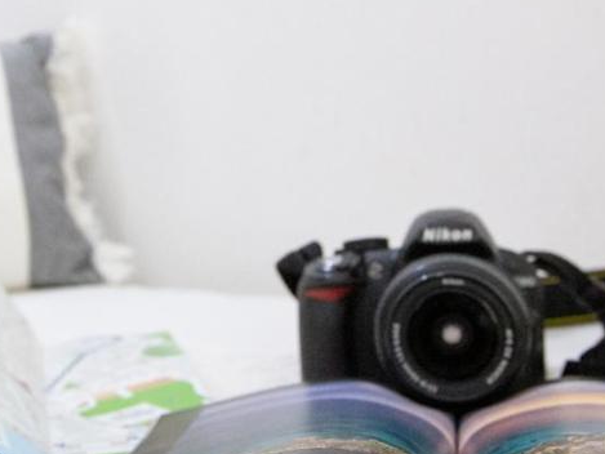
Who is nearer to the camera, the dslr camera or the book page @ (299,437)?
Looks like the book page.

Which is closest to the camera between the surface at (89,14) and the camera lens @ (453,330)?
The closer one is the camera lens @ (453,330).

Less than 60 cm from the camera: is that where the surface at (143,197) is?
No.

